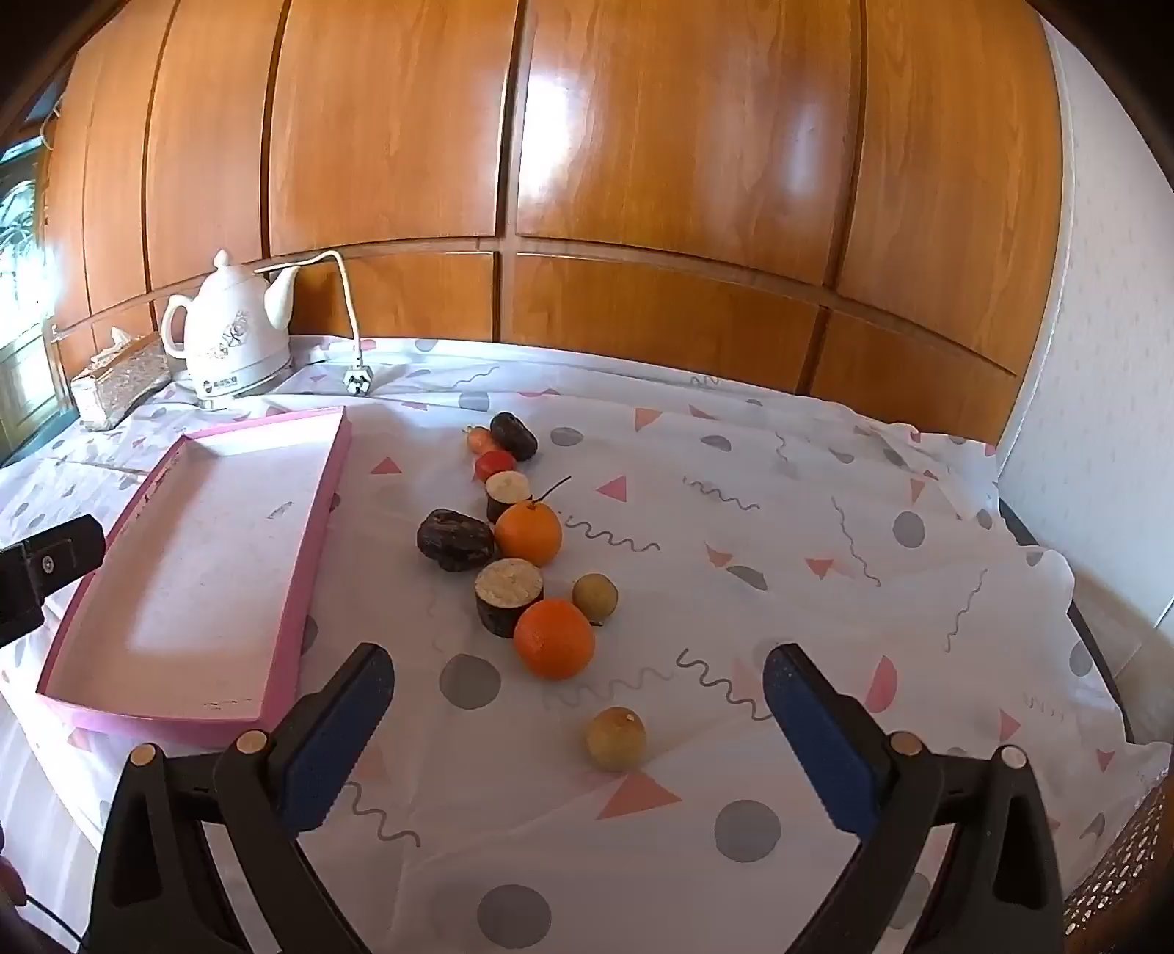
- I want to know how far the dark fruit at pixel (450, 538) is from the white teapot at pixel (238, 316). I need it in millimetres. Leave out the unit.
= 433
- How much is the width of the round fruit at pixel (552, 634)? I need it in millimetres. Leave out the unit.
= 34
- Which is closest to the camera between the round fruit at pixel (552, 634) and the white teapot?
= round fruit
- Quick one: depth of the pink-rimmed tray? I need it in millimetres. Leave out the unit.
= 245
